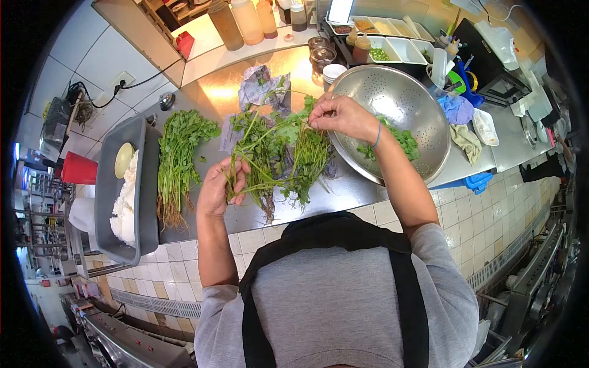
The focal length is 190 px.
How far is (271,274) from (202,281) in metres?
0.214

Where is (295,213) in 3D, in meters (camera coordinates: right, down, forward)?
(-0.013, 0.051, 0.489)

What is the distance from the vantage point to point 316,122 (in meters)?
0.295

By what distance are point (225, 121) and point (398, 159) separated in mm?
491

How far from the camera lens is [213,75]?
55.8cm

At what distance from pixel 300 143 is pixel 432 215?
361 millimetres

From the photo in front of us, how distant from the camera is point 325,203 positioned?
1.577 feet

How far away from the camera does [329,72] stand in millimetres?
456

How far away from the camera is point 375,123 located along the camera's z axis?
10.06 inches

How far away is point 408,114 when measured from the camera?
452 mm

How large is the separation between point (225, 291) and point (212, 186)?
0.618 ft

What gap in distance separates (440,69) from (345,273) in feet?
2.194

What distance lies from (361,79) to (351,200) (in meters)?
0.333

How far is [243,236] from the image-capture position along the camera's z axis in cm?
133.4

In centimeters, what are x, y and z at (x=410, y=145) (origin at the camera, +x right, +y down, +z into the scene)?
(30.4, -13.3, 44.4)

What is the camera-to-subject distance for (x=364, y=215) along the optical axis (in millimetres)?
1215

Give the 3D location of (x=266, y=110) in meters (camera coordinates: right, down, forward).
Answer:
(-0.103, -0.252, 0.520)

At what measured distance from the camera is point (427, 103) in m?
0.381
